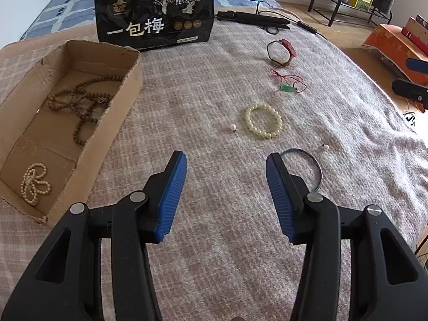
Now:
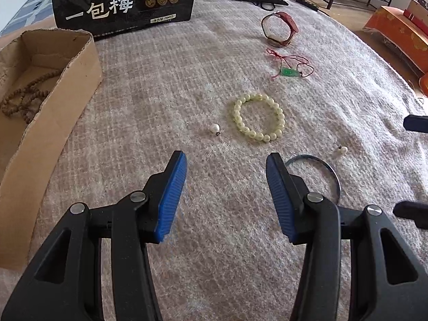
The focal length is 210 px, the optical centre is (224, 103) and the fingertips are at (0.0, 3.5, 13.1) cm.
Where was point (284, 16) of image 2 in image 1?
[285, 43]
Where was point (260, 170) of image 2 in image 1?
[263, 157]
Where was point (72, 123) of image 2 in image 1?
[122, 120]
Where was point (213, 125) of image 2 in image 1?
[231, 125]
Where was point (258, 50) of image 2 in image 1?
[264, 70]
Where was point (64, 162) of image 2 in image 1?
[116, 148]
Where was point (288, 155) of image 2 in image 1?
[284, 148]
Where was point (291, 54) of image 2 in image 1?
[289, 74]
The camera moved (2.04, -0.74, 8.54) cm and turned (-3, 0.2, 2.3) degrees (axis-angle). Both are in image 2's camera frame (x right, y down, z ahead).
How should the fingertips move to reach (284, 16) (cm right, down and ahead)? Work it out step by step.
Same point in image 1: (285, 43)
Lens distortion: too large to triangulate
Depth ≈ 29.9 cm
Right of the camera ≈ 9.4 cm
Down from the camera ≈ -13.6 cm
Offset = (right, down, depth) - fingertips = (9.4, -13.6, 29.9) - (0.0, 3.5, 13.1) = (9.4, -17.1, 16.8) cm
Between the fingers? no
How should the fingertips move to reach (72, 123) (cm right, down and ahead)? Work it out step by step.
Same point in image 1: (122, 120)
Lens distortion: too large to triangulate
Depth ≈ 17.6 cm
Right of the camera ≈ -15.8 cm
Down from the camera ≈ 2.2 cm
Offset = (right, down, depth) - fingertips = (-15.8, 2.2, 17.6) - (0.0, 3.5, 13.1) = (-15.8, -1.3, 4.5) cm
Between the fingers? no
